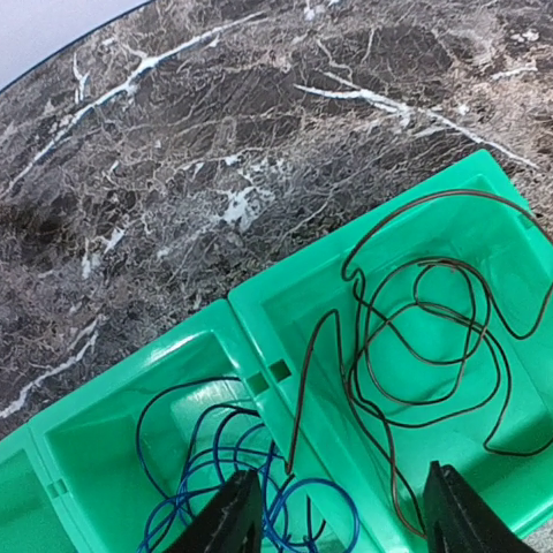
The along-axis distance from the fingertips to the green three-part bin @ 63,486 works out to 20 mm.
The green three-part bin @ 63,486 is positioned to the gripper's left.
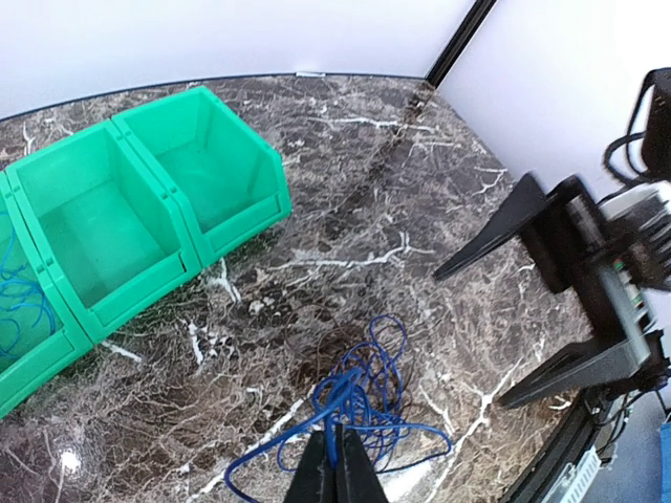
The along-axis distance from the fingertips to the green three-part bin @ 115,214 works out to 260 mm.
The green three-part bin @ 115,214 is positioned to the gripper's left.
